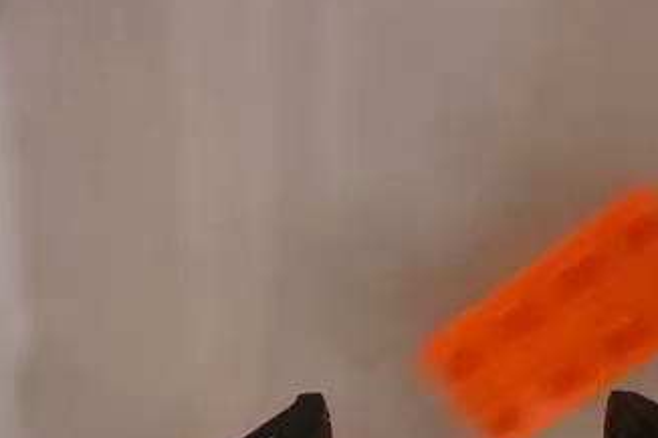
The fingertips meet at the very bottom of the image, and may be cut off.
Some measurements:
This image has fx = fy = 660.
Estimate the straight-line distance from the gripper tips to the orange block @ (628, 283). [mm] No need to be exact. Return JSON.
Answer: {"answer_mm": 52}
